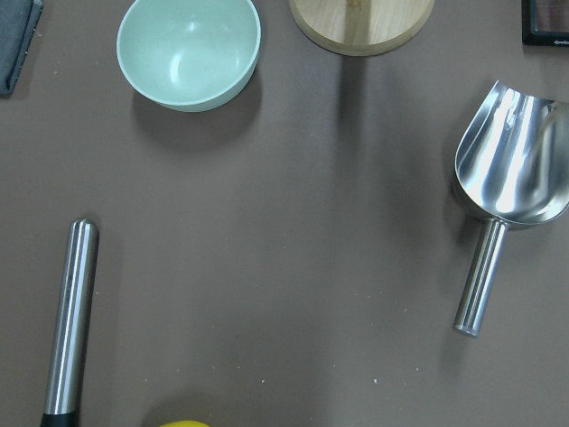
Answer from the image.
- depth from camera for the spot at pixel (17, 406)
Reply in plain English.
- From where the picture was taken, the spot at pixel (17, 406) is about 382 millimetres away.
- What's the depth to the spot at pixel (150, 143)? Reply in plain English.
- The depth of the spot at pixel (150, 143) is 423 millimetres.
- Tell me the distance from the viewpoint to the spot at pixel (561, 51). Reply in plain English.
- The distance from the camera to the spot at pixel (561, 51) is 402 millimetres.
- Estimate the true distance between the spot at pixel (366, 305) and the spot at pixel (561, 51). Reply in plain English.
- From the spot at pixel (366, 305) to the spot at pixel (561, 51) it is 310 millimetres.
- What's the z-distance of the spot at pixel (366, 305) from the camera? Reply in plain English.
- The estimated depth of the spot at pixel (366, 305) from the camera is 371 millimetres.
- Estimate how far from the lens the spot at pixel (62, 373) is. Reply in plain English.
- The image puts the spot at pixel (62, 373) at a depth of 365 millimetres.
